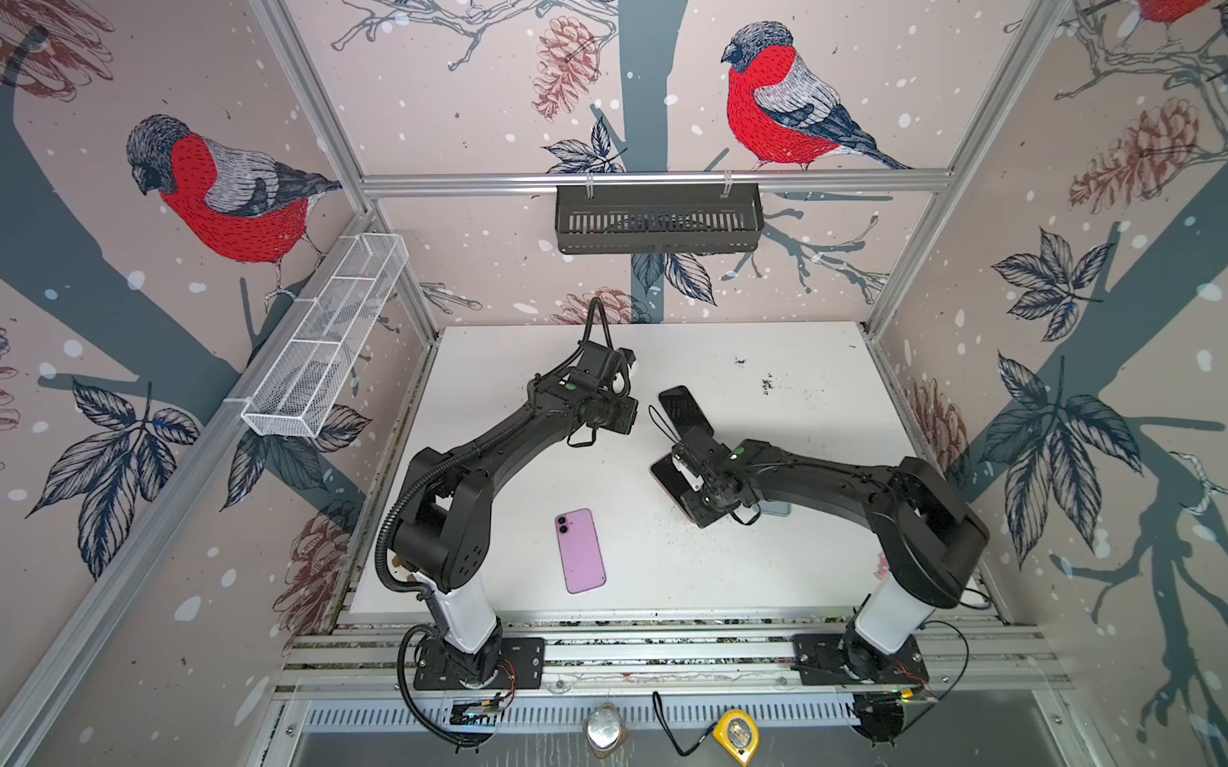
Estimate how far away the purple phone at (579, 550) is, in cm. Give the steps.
Actual size ≈ 15.2 cm
Opposite edges: (571, 508), (587, 591)
Size in pixels = √((587 − 571)² + (591 − 508)²) = 85 px
Focal length ≈ 460 px
Depth = focal length × actual size ÷ size in pixels = 460 × 15.2 ÷ 85 = 82.3 cm
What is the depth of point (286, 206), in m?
0.787
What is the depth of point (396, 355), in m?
1.135
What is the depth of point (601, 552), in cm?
86.7
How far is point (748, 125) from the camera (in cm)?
89.5
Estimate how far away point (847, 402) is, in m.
1.085
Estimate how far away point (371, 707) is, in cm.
71.6
